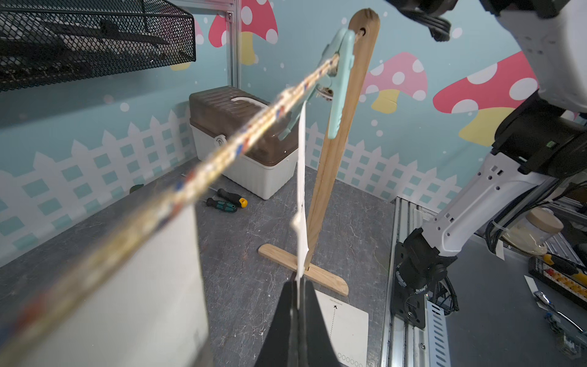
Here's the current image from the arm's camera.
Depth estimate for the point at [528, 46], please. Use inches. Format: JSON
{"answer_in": 7.8}
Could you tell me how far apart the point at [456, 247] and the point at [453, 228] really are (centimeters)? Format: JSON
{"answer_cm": 3.9}
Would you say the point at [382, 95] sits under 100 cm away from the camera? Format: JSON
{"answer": true}
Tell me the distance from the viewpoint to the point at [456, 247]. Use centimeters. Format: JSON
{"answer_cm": 39.0}
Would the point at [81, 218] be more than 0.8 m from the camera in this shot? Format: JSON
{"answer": false}
